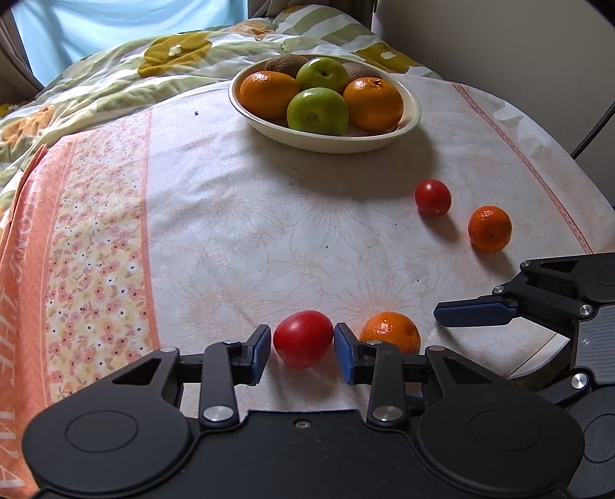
Is the separation between the point at (x=266, y=466) and the camera under 70 mm? Reply YES or NO.
Answer: YES.
What's the spatial distance between the point at (x=437, y=75) and the point at (x=366, y=121)? Roughly is fine.
Answer: 674 mm.
how far between the point at (x=468, y=227) and the point at (x=115, y=202)
Roughly is fine.
Answer: 309 mm.
What's the distance to the point at (x=366, y=121) from the camera position? Roughly is fine.
Answer: 242 mm.
quick check: the point at (x=437, y=75) or the point at (x=371, y=154) closer to cam?
Answer: The point at (x=371, y=154).
Give the depth of the point at (x=115, y=202) relative to the camera. Roughly is fine.
Answer: 214 mm.
